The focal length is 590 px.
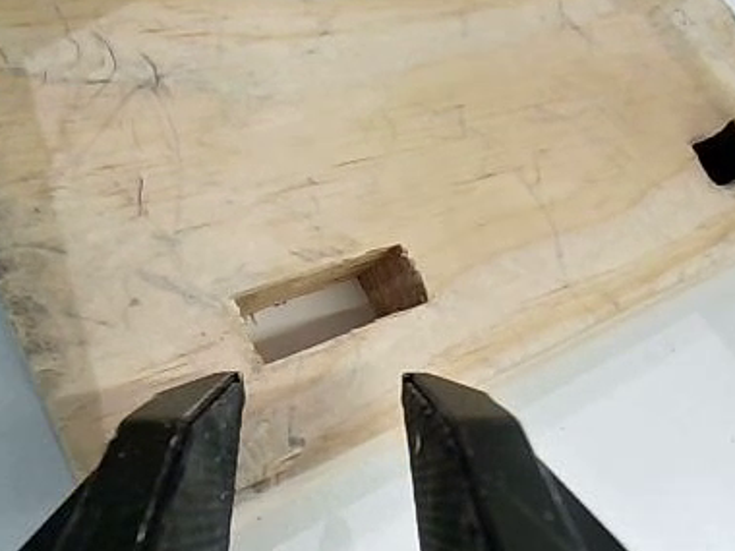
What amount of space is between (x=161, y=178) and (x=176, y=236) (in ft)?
0.043

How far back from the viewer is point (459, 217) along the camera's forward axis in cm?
14.2

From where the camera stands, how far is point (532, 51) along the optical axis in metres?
0.178

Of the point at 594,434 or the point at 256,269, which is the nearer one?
the point at 256,269

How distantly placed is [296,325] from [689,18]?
0.179 metres

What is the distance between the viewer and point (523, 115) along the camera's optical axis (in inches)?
6.54

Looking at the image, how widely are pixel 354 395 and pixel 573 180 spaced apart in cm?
8.8

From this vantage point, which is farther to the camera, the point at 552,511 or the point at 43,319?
the point at 43,319

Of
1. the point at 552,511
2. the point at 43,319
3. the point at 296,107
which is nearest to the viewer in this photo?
the point at 552,511

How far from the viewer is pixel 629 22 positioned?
7.93 inches

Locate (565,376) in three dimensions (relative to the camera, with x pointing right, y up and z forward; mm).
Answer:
(50, -26, 149)

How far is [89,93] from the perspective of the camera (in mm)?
121

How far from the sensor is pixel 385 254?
132 mm

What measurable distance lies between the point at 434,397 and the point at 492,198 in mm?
77

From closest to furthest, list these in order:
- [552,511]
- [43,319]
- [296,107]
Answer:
[552,511] → [43,319] → [296,107]

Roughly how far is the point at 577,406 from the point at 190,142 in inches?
4.30

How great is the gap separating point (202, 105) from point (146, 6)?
28mm

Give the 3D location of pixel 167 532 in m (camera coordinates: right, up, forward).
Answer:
(-0.022, -0.028, 0.059)

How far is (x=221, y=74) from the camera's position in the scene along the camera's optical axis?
0.135 m

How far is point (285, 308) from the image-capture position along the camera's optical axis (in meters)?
0.122

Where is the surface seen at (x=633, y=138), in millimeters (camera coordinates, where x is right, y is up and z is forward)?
(74, 38, 179)

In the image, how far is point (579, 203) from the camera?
160 mm
